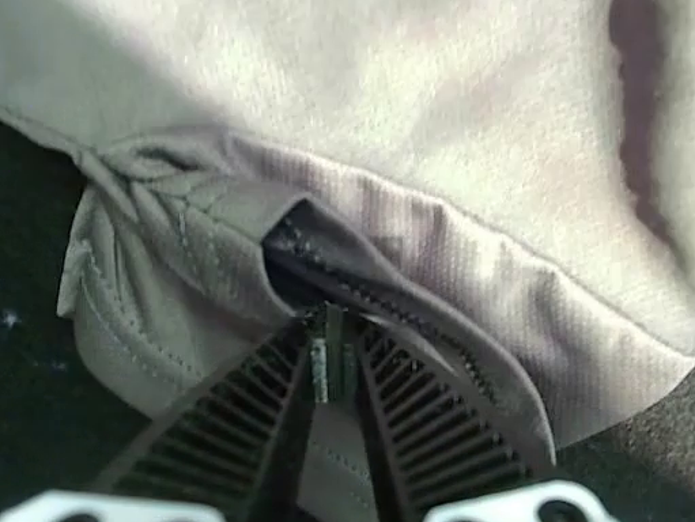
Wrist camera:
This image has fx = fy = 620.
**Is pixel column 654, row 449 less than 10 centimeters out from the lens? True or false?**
False.

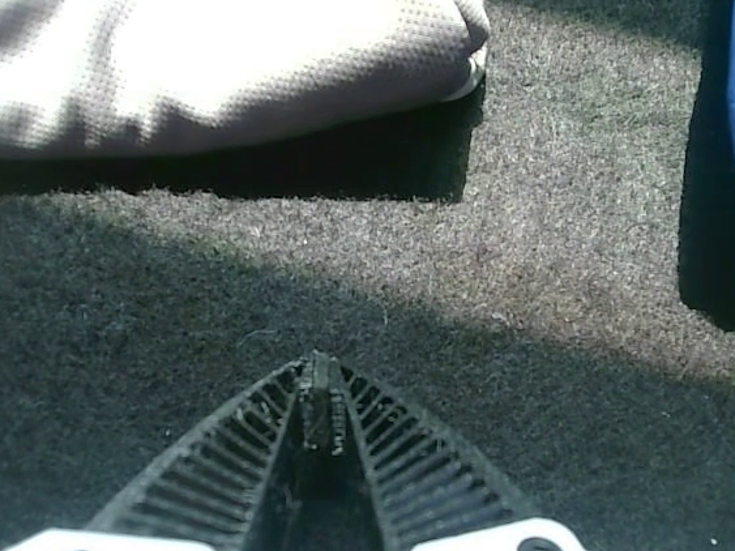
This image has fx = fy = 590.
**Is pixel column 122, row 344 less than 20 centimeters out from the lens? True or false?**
True.

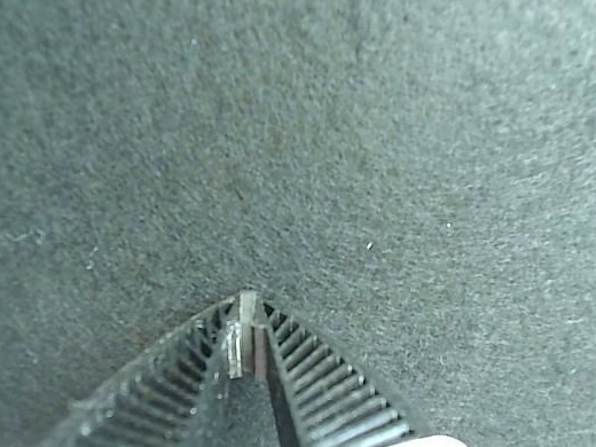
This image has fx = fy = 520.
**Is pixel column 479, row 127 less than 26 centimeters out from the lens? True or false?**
True.

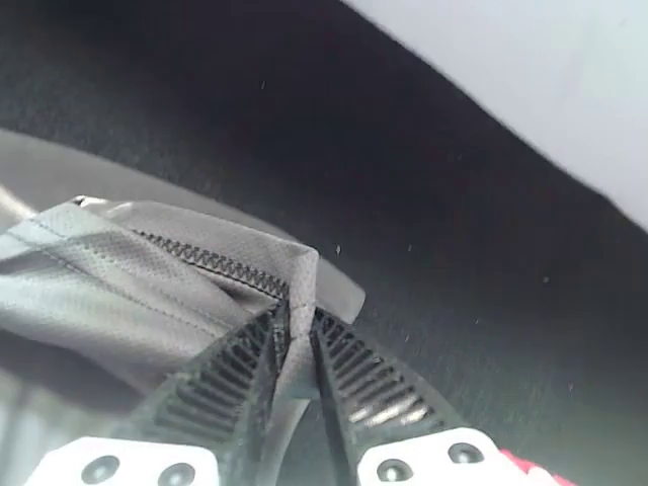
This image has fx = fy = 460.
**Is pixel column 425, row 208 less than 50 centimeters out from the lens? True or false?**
True.

